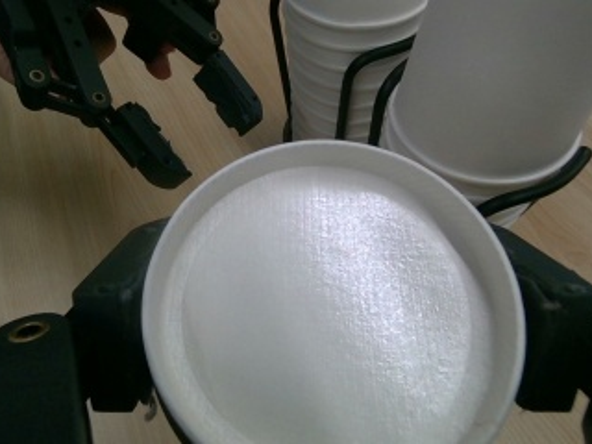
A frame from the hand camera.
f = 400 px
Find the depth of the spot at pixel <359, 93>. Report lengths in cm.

Looks like 24.8 cm.

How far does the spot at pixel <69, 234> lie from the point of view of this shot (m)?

Looks like 0.317 m.

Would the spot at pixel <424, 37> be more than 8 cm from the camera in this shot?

Yes.

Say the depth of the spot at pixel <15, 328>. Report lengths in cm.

It's roughly 6.3 cm from the lens.

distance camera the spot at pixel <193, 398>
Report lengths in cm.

The camera is 6.5 cm from the spot at pixel <193, 398>.

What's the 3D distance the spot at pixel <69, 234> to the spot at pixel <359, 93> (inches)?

approx 9.8 in

